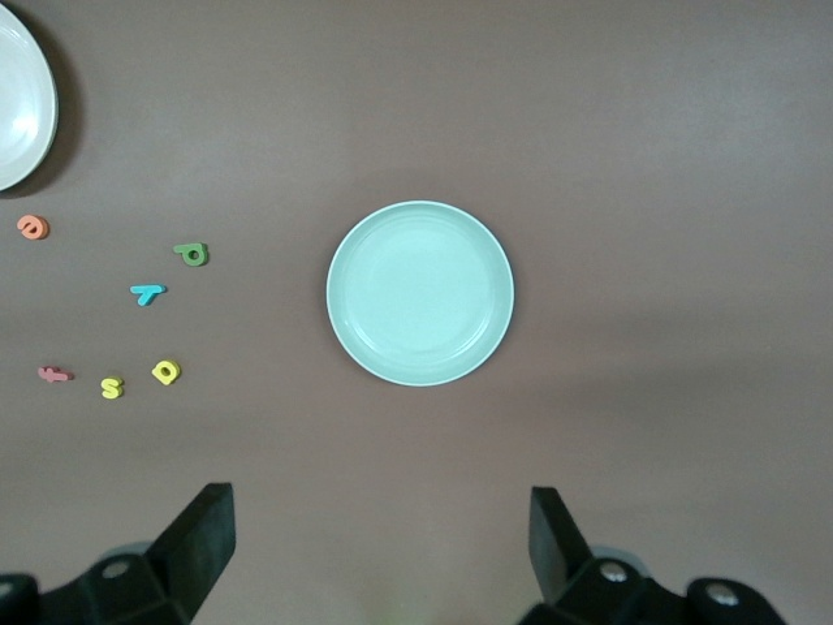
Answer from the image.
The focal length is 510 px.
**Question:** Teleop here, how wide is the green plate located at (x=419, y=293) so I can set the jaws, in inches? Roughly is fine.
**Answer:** 8 inches.

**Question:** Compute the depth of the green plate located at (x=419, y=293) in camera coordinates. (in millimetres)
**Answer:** 554 millimetres.

